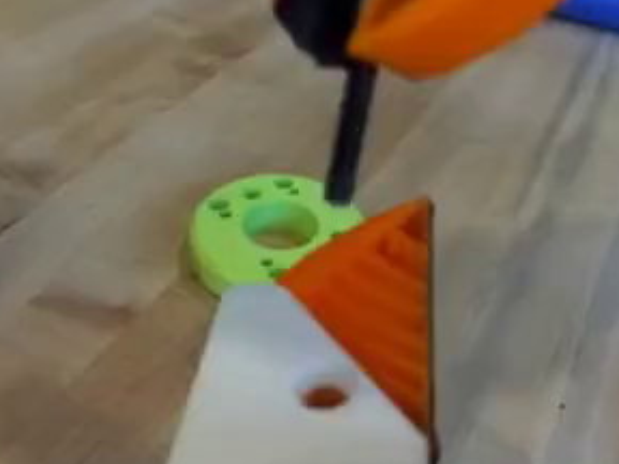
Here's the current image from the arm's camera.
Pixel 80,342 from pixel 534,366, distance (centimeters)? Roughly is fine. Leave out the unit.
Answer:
21
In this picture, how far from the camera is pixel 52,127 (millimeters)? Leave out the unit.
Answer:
484
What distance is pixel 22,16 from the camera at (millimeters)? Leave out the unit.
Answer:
583
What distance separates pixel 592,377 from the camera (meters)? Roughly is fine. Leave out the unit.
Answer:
0.37
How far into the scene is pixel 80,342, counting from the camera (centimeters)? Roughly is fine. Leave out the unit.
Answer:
36
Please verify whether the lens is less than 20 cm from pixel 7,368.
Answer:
Nope
